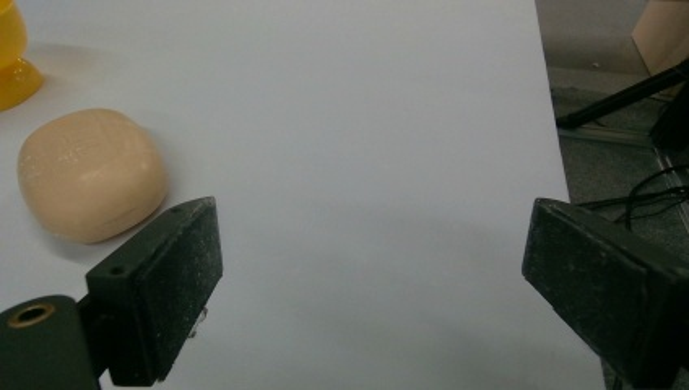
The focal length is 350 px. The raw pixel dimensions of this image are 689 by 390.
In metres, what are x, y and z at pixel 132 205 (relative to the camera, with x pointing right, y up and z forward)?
(-0.090, -0.005, 0.150)

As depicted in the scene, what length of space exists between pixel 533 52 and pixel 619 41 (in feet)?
4.87

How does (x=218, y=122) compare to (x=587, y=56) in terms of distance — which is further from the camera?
(x=587, y=56)

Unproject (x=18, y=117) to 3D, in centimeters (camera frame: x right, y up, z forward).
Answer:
(-21.8, 5.1, 23.5)

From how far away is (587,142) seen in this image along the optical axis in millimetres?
1106

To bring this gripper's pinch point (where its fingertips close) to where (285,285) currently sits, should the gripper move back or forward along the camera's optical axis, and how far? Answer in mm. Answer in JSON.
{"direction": "forward", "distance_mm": 23}

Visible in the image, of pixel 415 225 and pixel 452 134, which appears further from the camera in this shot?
pixel 452 134

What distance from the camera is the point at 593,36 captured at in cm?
133.6

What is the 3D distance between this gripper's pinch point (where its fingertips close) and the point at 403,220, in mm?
43

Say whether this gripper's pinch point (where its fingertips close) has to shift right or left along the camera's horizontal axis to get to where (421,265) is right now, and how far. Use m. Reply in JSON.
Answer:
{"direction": "right", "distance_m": 0.021}

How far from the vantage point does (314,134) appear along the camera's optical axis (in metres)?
0.20

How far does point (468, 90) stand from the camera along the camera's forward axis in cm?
21.6

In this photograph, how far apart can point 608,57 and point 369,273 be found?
5.403 feet

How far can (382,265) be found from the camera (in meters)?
0.14

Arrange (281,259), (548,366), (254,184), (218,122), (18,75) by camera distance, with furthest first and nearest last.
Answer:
(18,75) → (218,122) → (254,184) → (281,259) → (548,366)

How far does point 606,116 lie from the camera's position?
45.37 inches

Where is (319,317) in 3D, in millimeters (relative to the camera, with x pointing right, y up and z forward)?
(-9, -44, 125)

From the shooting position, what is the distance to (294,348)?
0.12 meters

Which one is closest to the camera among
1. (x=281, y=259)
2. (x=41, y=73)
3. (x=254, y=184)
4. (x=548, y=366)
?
(x=548, y=366)

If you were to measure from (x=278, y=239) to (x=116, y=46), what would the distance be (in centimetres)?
27.9

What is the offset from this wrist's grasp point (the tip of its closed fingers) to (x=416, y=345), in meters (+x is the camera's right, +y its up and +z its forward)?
(0.015, -0.043, 0.004)

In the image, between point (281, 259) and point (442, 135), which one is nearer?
point (281, 259)

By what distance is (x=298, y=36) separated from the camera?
291mm

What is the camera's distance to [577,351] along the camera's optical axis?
0.11 m

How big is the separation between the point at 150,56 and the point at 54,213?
7.58 inches

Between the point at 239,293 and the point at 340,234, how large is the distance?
4.6cm

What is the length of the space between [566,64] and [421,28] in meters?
1.40
